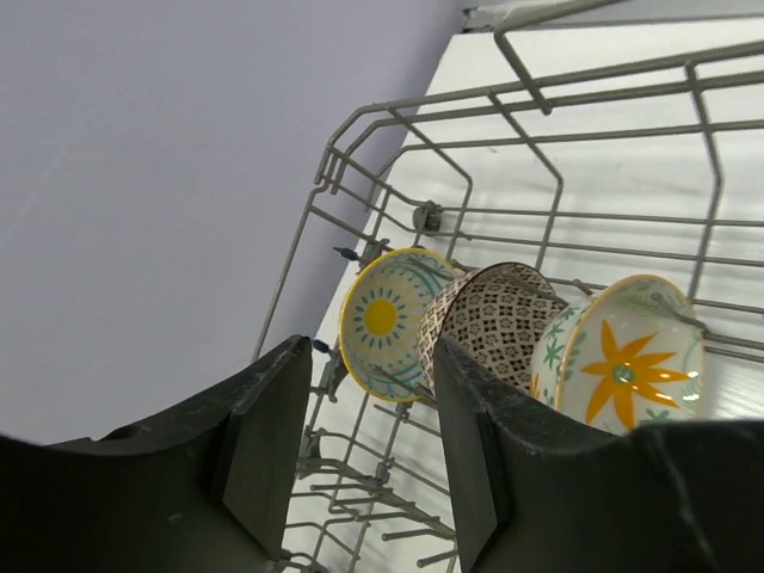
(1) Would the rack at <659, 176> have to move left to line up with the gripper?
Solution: Yes
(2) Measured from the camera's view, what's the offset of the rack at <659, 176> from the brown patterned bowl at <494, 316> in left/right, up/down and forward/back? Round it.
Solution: Right by 0.13 m; up by 0.11 m; forward by 0.01 m
